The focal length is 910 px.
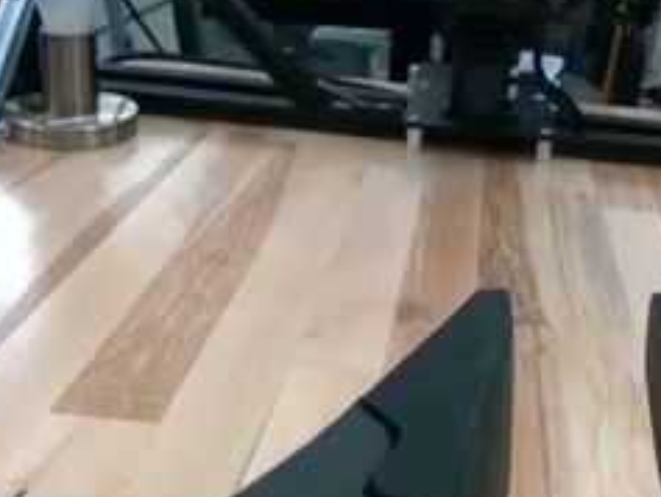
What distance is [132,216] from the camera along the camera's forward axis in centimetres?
60.1

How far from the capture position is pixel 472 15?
71.2 cm

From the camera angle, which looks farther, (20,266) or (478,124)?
(478,124)

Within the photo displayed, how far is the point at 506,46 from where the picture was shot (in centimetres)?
72.0

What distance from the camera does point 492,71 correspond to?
72.7cm

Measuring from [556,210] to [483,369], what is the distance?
577 mm

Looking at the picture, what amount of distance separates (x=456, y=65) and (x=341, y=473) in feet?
2.28

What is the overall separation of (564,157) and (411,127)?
13.2 centimetres

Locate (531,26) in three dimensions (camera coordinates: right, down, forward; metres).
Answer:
(0.161, -0.177, 0.699)

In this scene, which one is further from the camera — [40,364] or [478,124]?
[478,124]

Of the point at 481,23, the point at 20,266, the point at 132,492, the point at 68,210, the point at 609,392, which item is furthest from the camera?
the point at 481,23

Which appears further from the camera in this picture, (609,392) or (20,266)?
(20,266)

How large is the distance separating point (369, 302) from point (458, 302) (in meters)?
0.05

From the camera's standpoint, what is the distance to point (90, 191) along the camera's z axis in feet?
2.09

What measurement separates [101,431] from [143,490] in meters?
0.04

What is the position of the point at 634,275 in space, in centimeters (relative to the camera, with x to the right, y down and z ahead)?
(19.1, 1.7, 54.7)

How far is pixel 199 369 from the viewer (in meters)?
0.45

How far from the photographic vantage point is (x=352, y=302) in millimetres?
506

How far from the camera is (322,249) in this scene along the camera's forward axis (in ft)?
1.85

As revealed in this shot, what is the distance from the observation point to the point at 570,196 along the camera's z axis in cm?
66.1

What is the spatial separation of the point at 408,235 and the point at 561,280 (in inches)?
4.18

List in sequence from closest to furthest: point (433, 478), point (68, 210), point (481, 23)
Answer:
point (433, 478)
point (68, 210)
point (481, 23)

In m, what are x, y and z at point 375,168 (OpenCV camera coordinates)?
(0.037, -0.062, 0.699)
